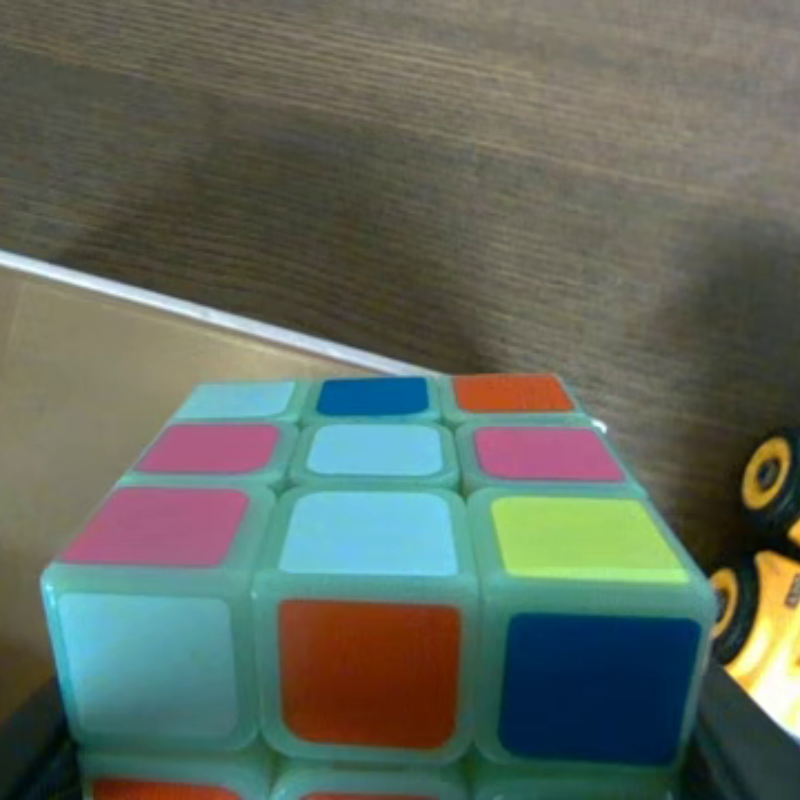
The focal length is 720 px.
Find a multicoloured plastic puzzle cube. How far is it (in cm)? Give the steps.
Location: (374, 578)
Opposite edges: (45, 594), (705, 582)
Apparent size = √((705 − 45)² + (594 − 582)²) = 660 px
True size ≈ 5.9 cm
Distance from the camera = focal length × true size / apparent size = 720 × 5.9 / 660 = 6.4 cm
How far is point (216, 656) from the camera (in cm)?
6.6
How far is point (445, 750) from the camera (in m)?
0.069
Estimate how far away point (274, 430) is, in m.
0.094
